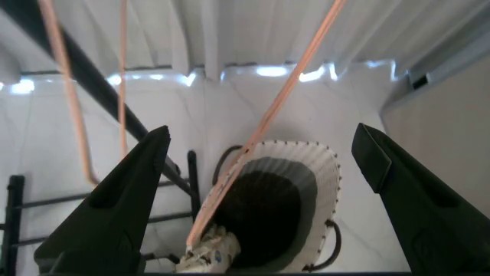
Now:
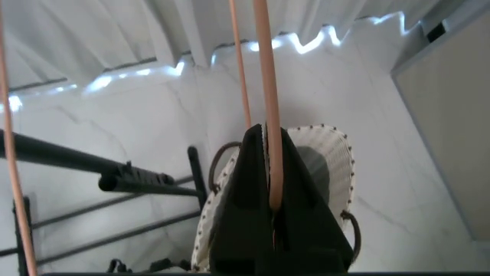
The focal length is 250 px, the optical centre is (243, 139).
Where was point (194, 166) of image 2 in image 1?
[191, 169]
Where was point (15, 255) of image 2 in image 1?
[2, 232]
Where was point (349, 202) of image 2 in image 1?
[333, 212]
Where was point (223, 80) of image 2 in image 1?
[229, 96]
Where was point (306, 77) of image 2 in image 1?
[304, 104]
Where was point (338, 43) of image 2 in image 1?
[336, 78]
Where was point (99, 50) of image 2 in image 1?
[121, 50]
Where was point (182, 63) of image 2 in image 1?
[194, 74]
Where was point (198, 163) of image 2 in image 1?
[195, 167]
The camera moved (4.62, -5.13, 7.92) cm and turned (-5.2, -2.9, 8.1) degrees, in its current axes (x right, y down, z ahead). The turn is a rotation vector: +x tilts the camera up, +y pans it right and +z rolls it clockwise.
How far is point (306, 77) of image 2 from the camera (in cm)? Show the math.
Same point in image 1: (304, 104)
Lens distortion: small
Corrected for the turn = (304, 104) rotated by (5.2, 2.9, -8.1) degrees = (311, 70)
Shift in y = 70 − 77 = -7 px, too small to triangulate
Depth ≈ 116.5 cm
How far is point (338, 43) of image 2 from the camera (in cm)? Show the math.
Same point in image 1: (336, 78)
Lens distortion: small
Corrected for the turn = (336, 78) rotated by (5.2, 2.9, -8.1) degrees = (342, 38)
Shift in y = 38 − 43 = -5 px, too small to triangulate
Depth ≈ 120.3 cm
